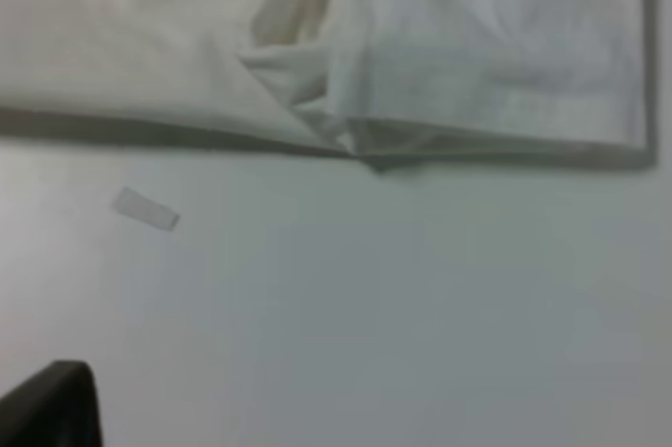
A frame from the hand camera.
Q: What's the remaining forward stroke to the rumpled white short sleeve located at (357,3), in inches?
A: 10.6 inches
